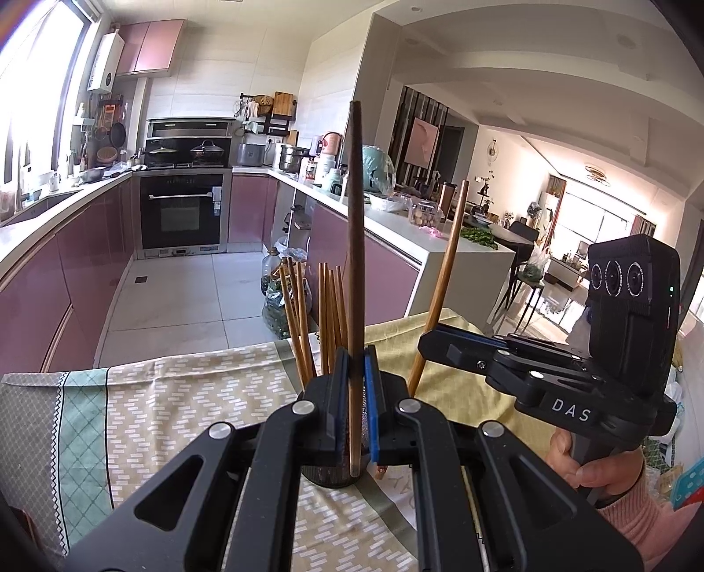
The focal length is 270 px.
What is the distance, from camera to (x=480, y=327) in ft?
3.931

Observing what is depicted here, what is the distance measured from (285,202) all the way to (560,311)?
4192mm

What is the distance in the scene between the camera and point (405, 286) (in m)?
0.841

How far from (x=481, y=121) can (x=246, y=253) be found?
4.308 meters

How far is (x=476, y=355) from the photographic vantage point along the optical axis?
12.8 centimetres

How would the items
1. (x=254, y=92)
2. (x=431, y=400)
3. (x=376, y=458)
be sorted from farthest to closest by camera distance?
1. (x=254, y=92)
2. (x=431, y=400)
3. (x=376, y=458)

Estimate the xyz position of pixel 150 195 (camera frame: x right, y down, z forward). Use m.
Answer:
(-1.653, -0.726, 1.654)

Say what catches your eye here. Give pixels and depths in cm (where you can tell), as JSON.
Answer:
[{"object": "counter", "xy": [27, 396]}, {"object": "patterned cloth", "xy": [185, 396], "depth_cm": 27.3}]

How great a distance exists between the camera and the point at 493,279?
3.409ft

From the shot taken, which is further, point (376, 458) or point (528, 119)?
point (528, 119)

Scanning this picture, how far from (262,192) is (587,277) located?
17.642ft

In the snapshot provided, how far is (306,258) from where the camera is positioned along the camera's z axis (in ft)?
5.066

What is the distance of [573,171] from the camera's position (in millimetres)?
4321

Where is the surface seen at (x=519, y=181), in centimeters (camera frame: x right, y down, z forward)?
(370.7, -231.6, 492.2)

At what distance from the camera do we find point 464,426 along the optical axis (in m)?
0.070

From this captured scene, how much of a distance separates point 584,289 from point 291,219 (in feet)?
16.739

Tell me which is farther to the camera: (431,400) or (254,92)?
(254,92)

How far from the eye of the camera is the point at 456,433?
0.068 m
